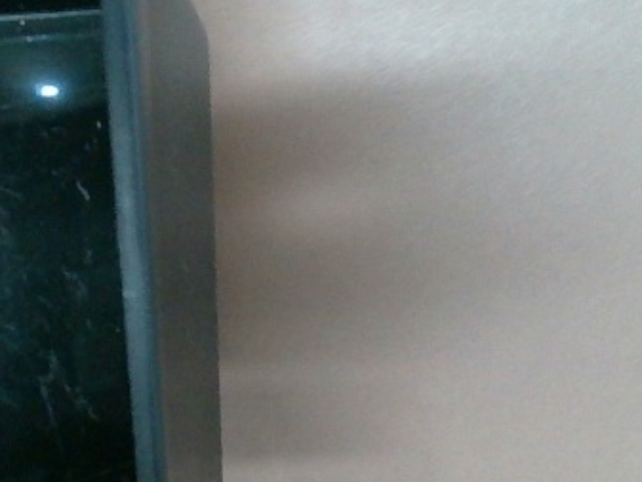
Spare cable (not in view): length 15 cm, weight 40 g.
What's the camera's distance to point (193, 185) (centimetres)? 14.7
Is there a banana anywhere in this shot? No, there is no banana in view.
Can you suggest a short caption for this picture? Dark edge beside a pale surface
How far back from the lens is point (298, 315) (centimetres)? 25.0
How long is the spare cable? The spare cable is 15 cm long.
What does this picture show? A close, slightly blurry view shows a glossy black area with a small bright spot, a dark grey edge running from top to bottom, and a plain beige-grey surface with soft shadows.
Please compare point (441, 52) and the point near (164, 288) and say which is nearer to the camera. point near (164, 288)
